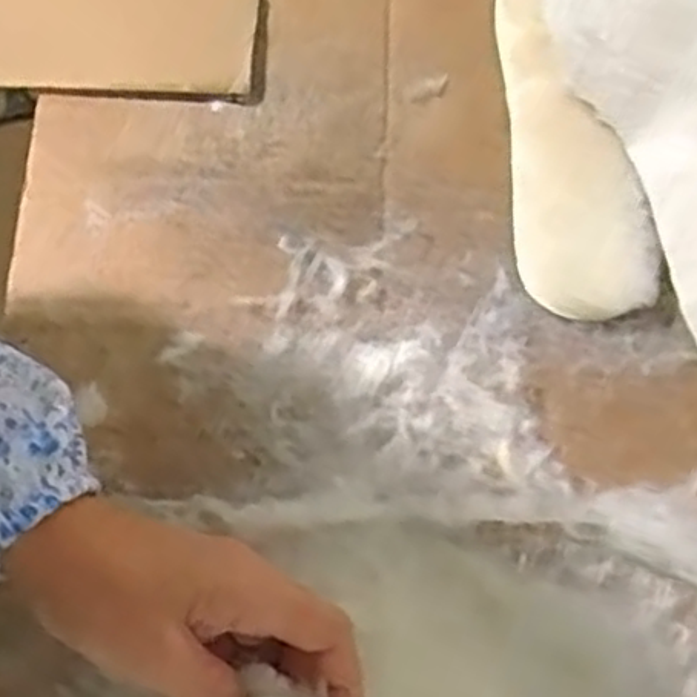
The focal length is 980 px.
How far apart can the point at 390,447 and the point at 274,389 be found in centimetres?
6.3

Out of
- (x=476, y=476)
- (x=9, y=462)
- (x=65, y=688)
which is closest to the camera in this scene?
(x=9, y=462)

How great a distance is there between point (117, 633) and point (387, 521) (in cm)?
13.1

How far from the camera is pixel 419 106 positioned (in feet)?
1.75

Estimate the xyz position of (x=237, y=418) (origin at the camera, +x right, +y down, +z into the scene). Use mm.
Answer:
(-53, 33, 464)

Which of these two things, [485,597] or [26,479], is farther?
[485,597]

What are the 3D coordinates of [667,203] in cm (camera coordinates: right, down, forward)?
(15.6, -7.1, 48.0)

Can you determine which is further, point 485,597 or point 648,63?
point 648,63

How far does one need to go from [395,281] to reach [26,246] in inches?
7.44

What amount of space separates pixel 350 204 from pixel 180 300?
0.10 metres

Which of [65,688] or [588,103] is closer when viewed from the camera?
[65,688]

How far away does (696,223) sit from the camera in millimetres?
472

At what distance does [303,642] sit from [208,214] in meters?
0.23

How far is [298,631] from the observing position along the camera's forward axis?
0.36m

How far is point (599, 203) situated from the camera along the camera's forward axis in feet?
1.63

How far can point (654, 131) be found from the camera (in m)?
0.48

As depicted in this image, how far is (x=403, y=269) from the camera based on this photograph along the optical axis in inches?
19.50

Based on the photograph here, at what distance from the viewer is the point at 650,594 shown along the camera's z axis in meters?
0.39

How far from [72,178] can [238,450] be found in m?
0.17

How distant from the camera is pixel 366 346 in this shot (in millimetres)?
477

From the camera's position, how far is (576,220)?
19.58 inches

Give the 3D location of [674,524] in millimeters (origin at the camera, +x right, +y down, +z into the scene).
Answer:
(128, 69, 383)

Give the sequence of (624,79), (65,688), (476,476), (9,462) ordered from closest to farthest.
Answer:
1. (9,462)
2. (65,688)
3. (476,476)
4. (624,79)
